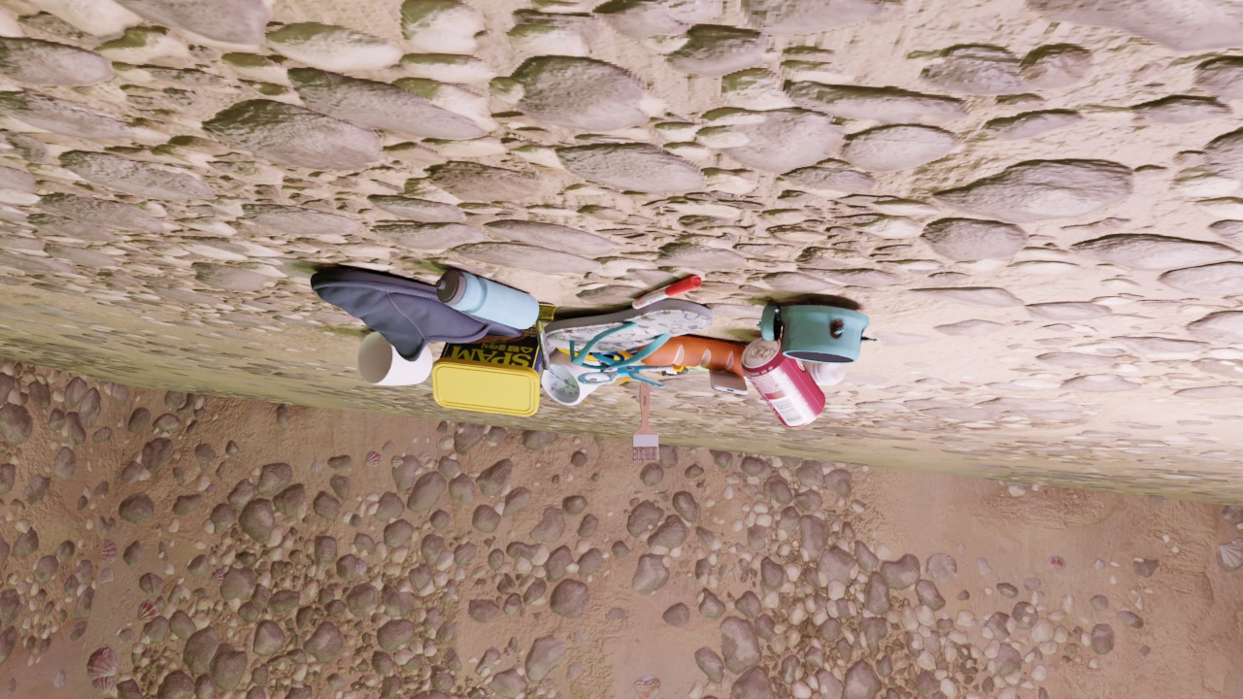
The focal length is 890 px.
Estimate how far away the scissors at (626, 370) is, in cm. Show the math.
Edges: (579, 379), (663, 383)
Physical span across the line of sight ≈ 10.6 cm
Apparent span = √((663 − 579)² + (383 − 379)²) = 84 px
Distance from the camera = focal length × physical span ÷ apparent span = 890 × 10.6 ÷ 84 = 112.3 cm
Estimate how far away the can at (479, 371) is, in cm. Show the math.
Edges: (431, 373), (540, 373)
Physical span across the line of sight ≈ 14.3 cm
Apparent span = 540 − 431 = 109 px
Distance from the camera = focal length × physical span ÷ apparent span = 890 × 14.3 ÷ 109 = 116.8 cm
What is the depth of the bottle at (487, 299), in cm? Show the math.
Edges: (437, 283), (538, 317)
Physical span across the line of sight ≈ 11.3 cm
Apparent span = √((538 − 437)² + (317 − 283)²) = 107 px
Distance from the camera = focal length × physical span ÷ apparent span = 890 × 11.3 ÷ 107 = 94.0 cm
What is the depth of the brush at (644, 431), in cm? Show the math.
Edges: (646, 383), (645, 461)
Physical span across the line of sight ≈ 13.5 cm
Apparent span = √((646 − 645)² + (461 − 383)²) = 78 px
Distance from the camera = focal length × physical span ÷ apparent span = 890 × 13.5 ÷ 78 = 154.0 cm
